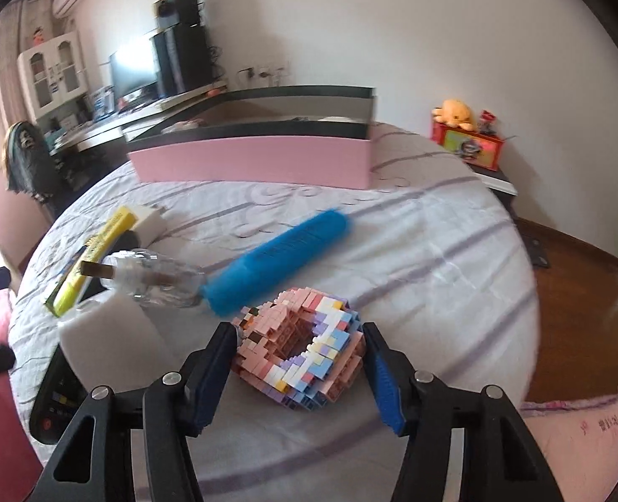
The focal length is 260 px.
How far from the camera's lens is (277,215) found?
0.196 metres

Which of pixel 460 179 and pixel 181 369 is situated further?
pixel 460 179

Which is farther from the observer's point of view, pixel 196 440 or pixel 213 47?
pixel 213 47

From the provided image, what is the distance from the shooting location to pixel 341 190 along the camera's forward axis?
0.716ft

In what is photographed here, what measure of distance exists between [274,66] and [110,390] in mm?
1452

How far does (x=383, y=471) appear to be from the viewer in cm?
7.1

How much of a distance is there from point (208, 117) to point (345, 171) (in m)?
0.315

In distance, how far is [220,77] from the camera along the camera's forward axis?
117.2 cm

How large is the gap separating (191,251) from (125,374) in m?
0.106

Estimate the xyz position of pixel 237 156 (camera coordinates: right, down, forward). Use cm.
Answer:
(-6.6, -9.0, 22.6)

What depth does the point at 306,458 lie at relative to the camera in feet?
0.256

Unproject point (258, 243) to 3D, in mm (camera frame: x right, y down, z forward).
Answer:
(-34, -6, 174)

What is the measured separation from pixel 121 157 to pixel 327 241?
2.341 metres

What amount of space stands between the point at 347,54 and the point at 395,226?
1.231 meters

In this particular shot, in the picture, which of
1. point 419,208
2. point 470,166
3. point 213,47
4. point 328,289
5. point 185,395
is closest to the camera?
point 185,395

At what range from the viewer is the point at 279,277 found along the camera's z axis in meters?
0.142

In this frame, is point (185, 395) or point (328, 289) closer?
point (185, 395)

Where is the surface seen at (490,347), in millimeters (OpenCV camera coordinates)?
(97, 49, 105)

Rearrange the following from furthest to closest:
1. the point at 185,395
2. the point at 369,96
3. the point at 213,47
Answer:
the point at 213,47
the point at 369,96
the point at 185,395

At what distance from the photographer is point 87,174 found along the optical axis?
1.284 metres

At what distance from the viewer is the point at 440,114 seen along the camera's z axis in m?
0.924

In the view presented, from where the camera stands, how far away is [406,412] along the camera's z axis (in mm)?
61
